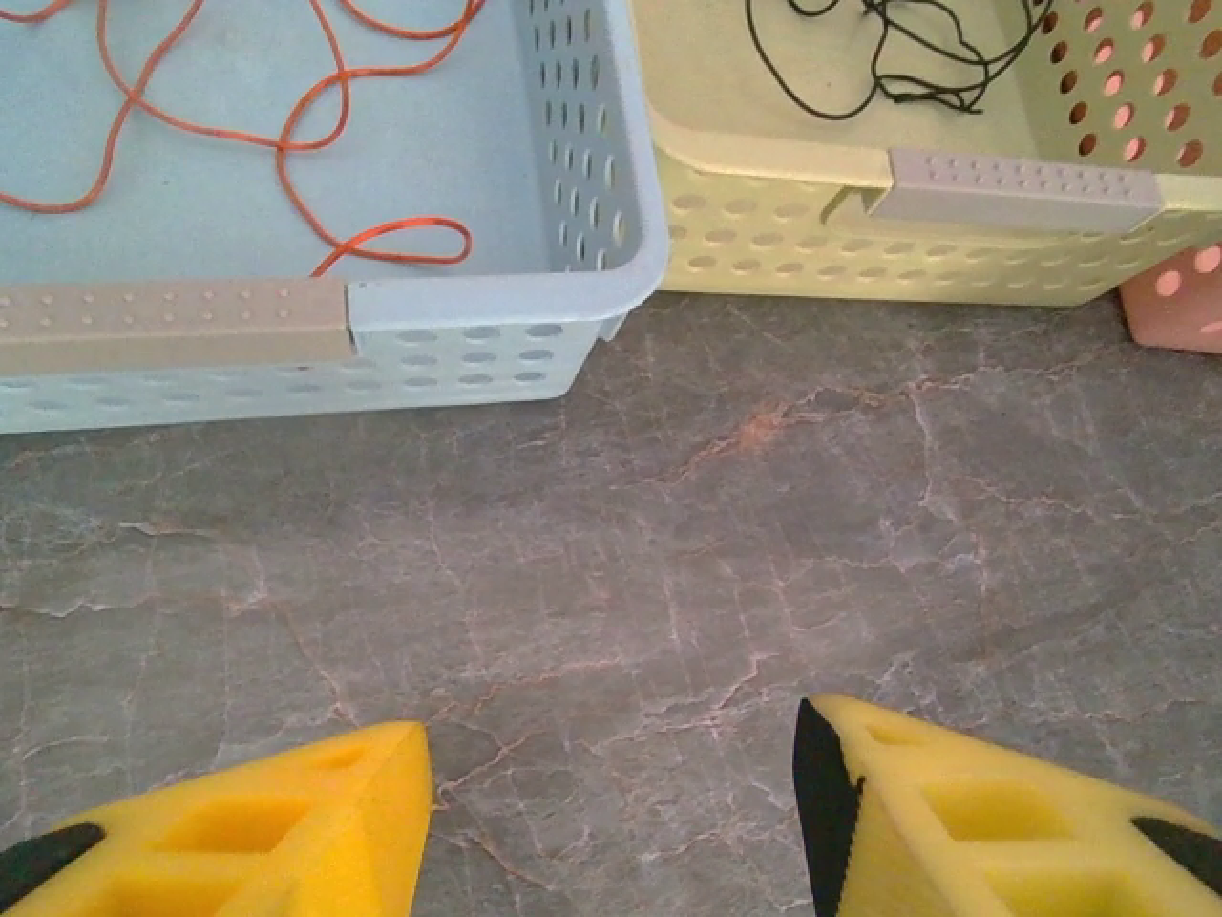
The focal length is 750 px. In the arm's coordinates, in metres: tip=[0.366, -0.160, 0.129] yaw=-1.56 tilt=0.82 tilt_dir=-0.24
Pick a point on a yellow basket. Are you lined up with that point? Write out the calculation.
Yellow basket: at (1041, 199)
Spot straight below the gripper: (506, 731)
Error right in the image ≈ 0.119 m
Error up in the image ≈ 0.124 m
Image right, in the arm's axes = (cos(yaw), sin(yaw)) = (cos(-1.56), sin(-1.56)) = (0.011, -1.000)
Image up, in the arm's axes = (-sin(yaw), cos(yaw)) = (1.000, 0.011)
Move = error right × image right + error up × image up = 0.119 × (0.011, -1.000) + 0.124 × (1.000, 0.011) = (0.125, -0.118) m
Target = tip + move = (0.366, -0.160) + (0.125, -0.118) = (0.491, -0.278) m
Distance to move = √(0.125² + (-0.118)²) = 0.172 m
Lined up (within 0.02 m)? 0.172 ≥ 0.02, so no
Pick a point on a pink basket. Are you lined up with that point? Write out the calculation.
Pink basket: at (1173, 300)
Spot straight below the gripper: (506, 731)
Error right in the image ≈ 0.230 m
Error up in the image ≈ 0.143 m
Image right, in the arm's axes = (cos(yaw), sin(yaw)) = (cos(-1.56), sin(-1.56)) = (0.011, -1.000)
Image up, in the arm's axes = (-sin(yaw), cos(yaw)) = (1.000, 0.011)
Move = error right × image right + error up × image up = 0.230 × (0.011, -1.000) + 0.143 × (1.000, 0.011) = (0.146, -0.228) m
Target = tip + move = (0.366, -0.160) + (0.146, -0.228) = (0.512, -0.388) m
Distance to move = √(0.146² + (-0.228)²) = 0.271 m
Lined up (within 0.02 m)? 0.271 ≥ 0.02, so no
